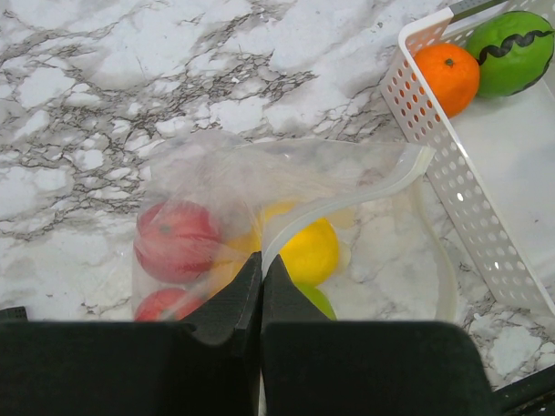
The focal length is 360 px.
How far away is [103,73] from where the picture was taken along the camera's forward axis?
1.272ft

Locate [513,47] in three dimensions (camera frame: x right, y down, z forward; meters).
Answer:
(0.222, -0.151, 0.332)

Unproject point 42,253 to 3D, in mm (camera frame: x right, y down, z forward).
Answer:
(-230, 45, 347)

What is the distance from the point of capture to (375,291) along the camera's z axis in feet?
1.179

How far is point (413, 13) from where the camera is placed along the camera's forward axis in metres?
0.426

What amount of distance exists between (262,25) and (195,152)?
0.553ft

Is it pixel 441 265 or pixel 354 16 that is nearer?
pixel 441 265

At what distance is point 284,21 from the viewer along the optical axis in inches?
16.28

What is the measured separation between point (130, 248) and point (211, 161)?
119 mm

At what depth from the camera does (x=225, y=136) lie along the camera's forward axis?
0.381 meters

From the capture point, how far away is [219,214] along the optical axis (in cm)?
33.2

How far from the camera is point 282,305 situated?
0.088 metres

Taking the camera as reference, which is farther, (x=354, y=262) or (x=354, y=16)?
(x=354, y=16)

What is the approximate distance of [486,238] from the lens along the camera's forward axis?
328mm

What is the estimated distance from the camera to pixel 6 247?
13.65 inches

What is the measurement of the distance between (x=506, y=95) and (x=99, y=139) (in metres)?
0.426

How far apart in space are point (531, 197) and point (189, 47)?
414 mm

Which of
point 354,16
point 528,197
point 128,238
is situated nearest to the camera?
point 128,238

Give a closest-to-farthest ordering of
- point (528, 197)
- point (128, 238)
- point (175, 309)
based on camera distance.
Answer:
1. point (175, 309)
2. point (128, 238)
3. point (528, 197)

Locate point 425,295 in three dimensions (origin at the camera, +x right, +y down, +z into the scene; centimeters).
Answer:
(15.2, 9.0, 36.2)

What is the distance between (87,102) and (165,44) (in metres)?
0.106

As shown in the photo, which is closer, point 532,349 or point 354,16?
point 532,349

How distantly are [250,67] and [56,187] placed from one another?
239mm
